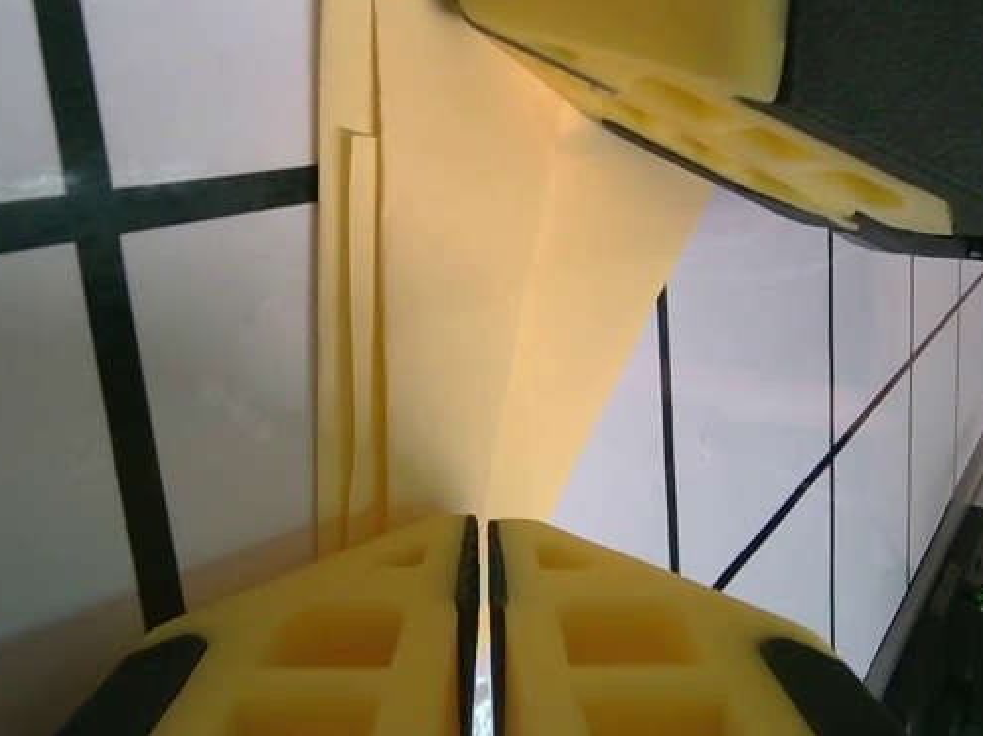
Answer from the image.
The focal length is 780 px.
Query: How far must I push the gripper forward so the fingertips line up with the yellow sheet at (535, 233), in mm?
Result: about 36 mm
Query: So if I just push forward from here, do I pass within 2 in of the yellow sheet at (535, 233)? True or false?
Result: true
